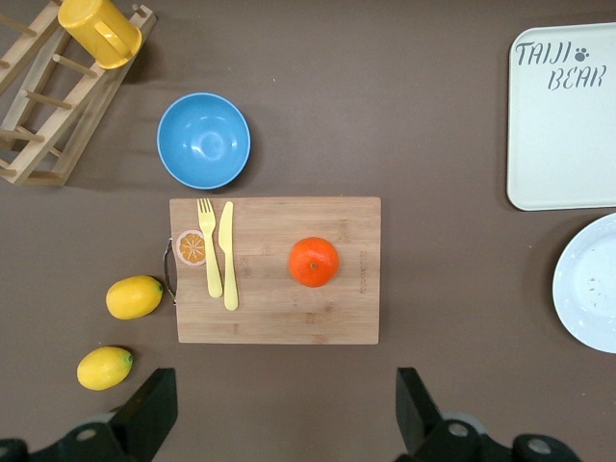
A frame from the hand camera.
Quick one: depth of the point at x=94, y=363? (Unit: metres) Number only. 0.586
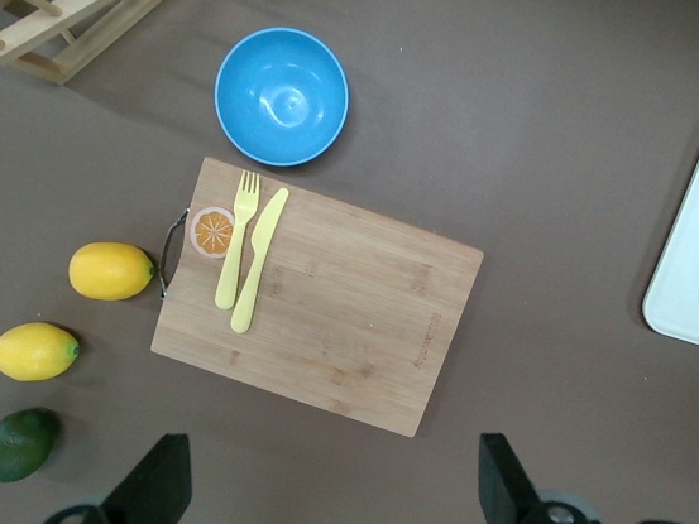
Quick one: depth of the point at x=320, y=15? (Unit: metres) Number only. 0.527
